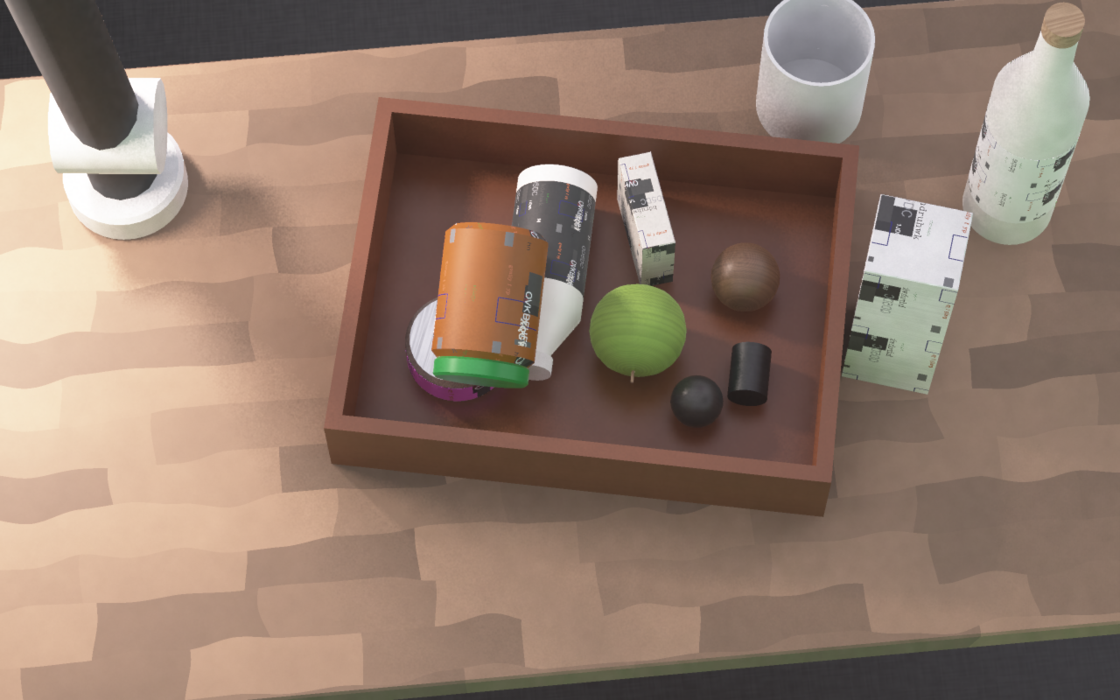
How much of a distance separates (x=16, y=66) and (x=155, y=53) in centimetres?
16.9

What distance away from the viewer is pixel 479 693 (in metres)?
3.036

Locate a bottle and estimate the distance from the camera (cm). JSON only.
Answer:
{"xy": [1029, 134], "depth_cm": 215.6}

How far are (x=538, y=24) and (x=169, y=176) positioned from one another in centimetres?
113.8

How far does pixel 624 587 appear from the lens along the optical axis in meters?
2.203

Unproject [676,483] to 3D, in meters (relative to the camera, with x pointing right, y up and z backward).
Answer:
(0.093, -0.106, -2.198)

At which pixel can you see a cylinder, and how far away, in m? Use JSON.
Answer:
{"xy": [749, 374], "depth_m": 2.240}

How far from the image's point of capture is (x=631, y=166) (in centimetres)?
227.1

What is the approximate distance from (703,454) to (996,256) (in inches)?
13.23

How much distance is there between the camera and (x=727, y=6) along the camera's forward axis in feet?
11.135

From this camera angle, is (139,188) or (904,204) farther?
(139,188)

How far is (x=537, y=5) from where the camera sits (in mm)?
3396

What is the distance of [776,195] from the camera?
2343 millimetres

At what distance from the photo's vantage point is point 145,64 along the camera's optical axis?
3.365 meters

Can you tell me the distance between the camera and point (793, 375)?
7.463 ft

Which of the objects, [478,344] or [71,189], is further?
[71,189]

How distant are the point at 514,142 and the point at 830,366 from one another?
337mm

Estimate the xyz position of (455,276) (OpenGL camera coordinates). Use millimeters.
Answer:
(-82, 58, -2171)
